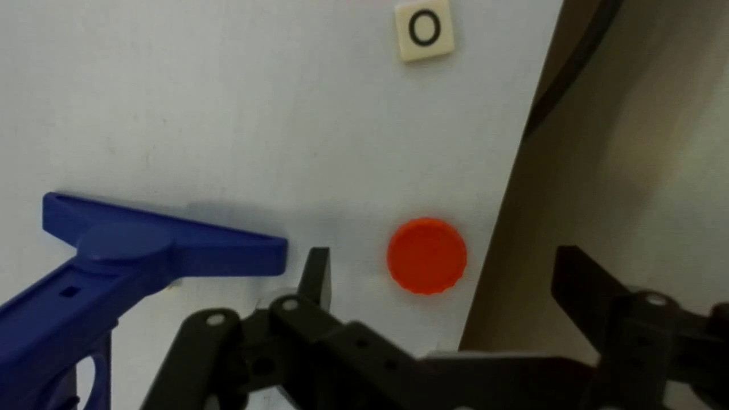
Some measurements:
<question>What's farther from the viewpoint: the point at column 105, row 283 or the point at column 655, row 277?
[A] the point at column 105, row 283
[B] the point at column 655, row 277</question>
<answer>B</answer>
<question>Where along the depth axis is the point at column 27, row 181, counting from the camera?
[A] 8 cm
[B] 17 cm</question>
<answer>B</answer>
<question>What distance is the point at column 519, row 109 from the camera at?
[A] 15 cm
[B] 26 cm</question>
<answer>A</answer>
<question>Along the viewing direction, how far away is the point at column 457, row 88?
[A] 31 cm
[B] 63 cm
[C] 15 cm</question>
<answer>C</answer>
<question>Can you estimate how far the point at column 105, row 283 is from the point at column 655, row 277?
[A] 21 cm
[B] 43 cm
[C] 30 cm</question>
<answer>A</answer>
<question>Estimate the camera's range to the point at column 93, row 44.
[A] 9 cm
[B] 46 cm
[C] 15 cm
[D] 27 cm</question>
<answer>C</answer>
